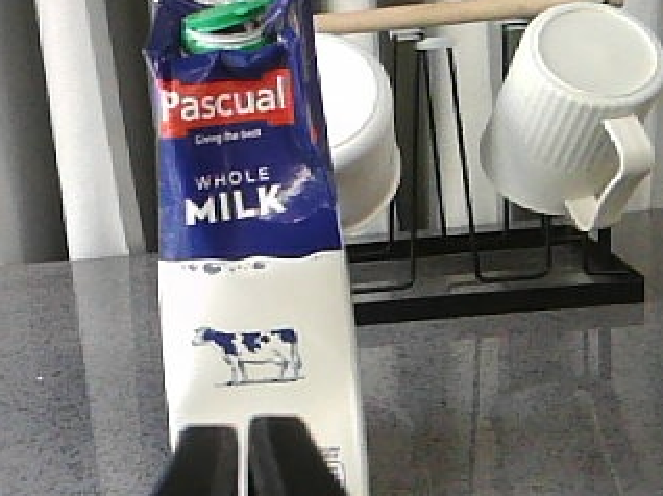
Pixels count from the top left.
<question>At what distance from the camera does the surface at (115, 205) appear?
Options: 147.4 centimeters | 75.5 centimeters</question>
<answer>75.5 centimeters</answer>
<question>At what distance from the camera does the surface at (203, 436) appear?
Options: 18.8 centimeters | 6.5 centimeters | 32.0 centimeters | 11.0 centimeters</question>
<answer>11.0 centimeters</answer>
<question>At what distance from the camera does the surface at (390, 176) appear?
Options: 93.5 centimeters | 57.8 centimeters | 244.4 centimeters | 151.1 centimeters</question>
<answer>57.8 centimeters</answer>
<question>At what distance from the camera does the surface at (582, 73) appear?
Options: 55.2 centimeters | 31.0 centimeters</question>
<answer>55.2 centimeters</answer>
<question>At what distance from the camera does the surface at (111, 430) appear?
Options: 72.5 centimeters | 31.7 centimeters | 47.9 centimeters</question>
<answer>47.9 centimeters</answer>
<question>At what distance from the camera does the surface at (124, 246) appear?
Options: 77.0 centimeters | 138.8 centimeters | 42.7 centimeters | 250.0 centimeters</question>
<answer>77.0 centimeters</answer>
